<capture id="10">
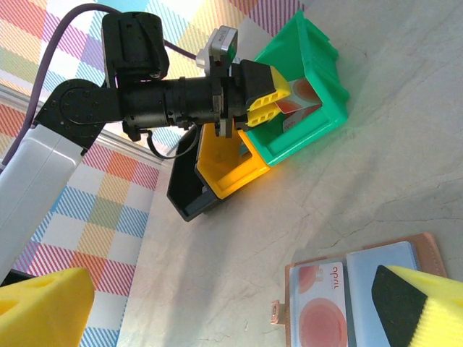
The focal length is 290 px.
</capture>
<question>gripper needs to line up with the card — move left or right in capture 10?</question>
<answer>right</answer>
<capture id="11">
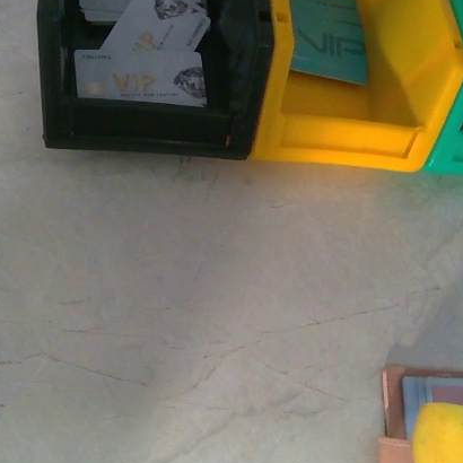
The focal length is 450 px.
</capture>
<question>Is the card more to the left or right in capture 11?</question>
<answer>left</answer>
